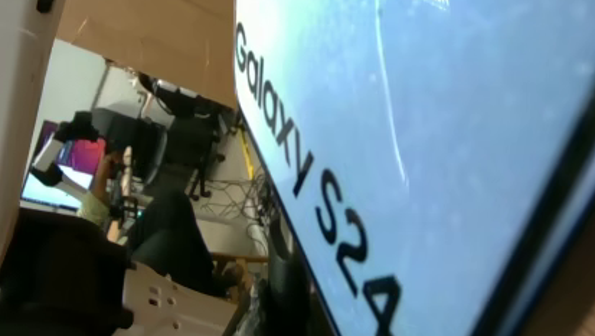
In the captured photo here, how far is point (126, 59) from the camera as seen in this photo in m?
0.80

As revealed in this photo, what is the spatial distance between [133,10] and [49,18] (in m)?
0.62

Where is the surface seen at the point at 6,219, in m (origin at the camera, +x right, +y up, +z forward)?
(-0.161, -0.029, 0.261)

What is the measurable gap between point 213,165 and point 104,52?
10.489 feet

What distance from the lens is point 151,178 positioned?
12.199 feet

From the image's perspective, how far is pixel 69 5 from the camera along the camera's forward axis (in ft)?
2.41

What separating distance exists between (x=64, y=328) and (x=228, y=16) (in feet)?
2.06

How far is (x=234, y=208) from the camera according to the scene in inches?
133.08

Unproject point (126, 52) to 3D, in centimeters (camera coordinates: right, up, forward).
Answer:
(-29.2, 19.7, 79.0)

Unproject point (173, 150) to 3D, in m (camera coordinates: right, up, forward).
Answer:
(-0.995, 0.142, 3.779)

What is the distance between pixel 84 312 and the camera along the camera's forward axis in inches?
12.00

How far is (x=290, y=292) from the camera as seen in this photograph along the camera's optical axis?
0.273 feet

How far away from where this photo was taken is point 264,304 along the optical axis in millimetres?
83

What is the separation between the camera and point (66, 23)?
2.450 feet

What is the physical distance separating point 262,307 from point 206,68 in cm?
80.2

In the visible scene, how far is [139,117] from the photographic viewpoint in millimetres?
3806
